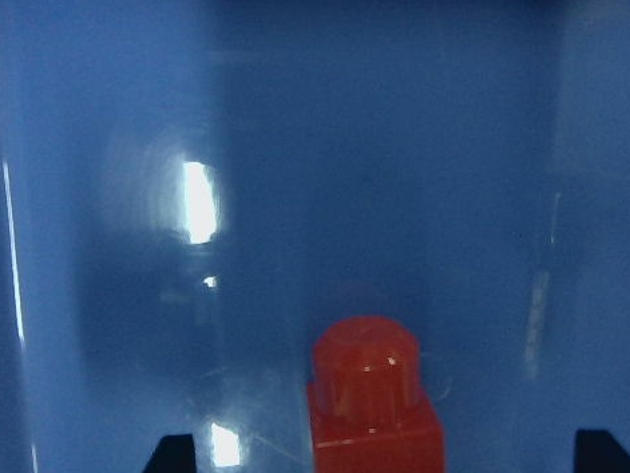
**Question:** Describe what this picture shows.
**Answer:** A red block with a round peg on top sits on a shiny blue surface, with dark gripper tips at the bottom corners of the frame.

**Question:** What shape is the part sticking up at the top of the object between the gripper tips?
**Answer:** a rounded cylinder

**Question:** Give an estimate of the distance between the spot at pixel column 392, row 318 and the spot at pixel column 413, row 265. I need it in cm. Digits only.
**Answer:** 1.5

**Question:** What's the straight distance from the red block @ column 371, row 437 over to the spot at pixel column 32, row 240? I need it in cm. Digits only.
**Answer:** 9.2

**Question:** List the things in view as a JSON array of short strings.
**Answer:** ["red block with a round peg", "blue surface", "two dark gripper tips"]

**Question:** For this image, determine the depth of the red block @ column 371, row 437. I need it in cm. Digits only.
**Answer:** 14.1

